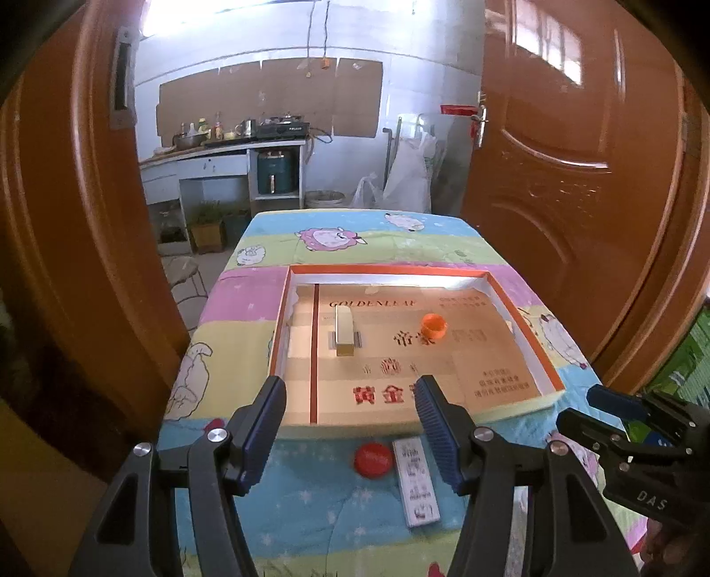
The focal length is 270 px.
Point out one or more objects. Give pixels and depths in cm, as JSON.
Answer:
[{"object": "orange-rimmed tray", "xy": [521, 326], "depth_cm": 30.5}, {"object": "cartoon-print cloth", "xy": [310, 501], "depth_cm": 16.9}]

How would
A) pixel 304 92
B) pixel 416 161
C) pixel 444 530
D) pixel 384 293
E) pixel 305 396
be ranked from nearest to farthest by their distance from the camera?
pixel 444 530 < pixel 305 396 < pixel 384 293 < pixel 416 161 < pixel 304 92

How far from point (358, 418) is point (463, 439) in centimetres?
16.9

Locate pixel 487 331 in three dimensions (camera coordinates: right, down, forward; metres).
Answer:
(0.173, 0.027, 0.320)

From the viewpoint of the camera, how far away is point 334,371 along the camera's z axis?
0.266 metres

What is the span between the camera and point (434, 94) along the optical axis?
156.5cm

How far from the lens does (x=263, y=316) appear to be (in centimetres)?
32.4

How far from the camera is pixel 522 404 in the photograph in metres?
0.210

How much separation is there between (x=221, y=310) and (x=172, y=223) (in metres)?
1.834

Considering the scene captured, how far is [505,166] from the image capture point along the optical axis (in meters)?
0.743

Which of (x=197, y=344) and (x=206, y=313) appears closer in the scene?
(x=197, y=344)

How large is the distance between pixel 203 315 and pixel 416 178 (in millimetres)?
1369

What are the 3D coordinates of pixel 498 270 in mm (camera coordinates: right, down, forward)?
(283, -78, 471)

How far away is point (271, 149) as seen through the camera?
1.448 m

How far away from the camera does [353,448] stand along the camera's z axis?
0.679 feet

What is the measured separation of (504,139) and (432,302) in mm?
804

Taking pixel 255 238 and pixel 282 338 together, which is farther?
pixel 255 238

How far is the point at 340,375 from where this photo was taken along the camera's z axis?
0.264 meters
